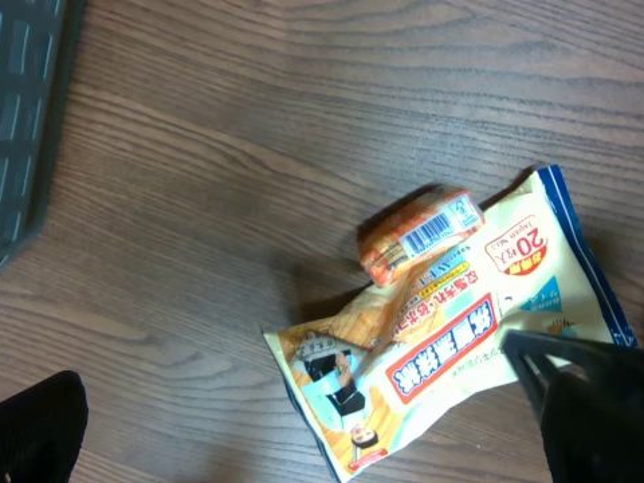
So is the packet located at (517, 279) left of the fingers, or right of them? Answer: Pretty sure it's right.
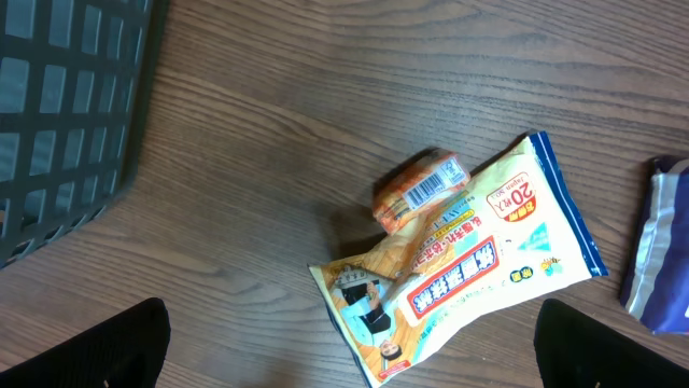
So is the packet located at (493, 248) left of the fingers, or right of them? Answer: Pretty sure it's right.
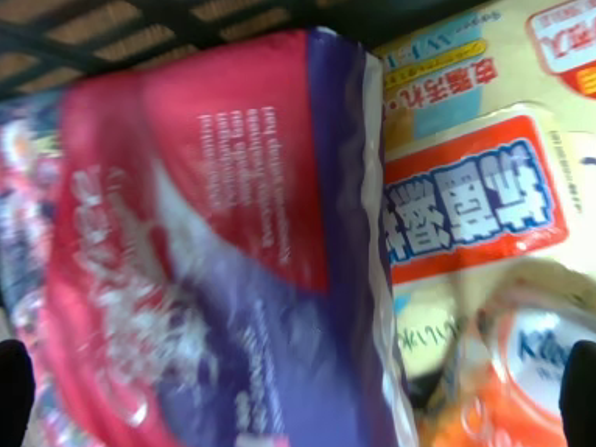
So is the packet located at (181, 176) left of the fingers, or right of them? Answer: Pretty sure it's left.
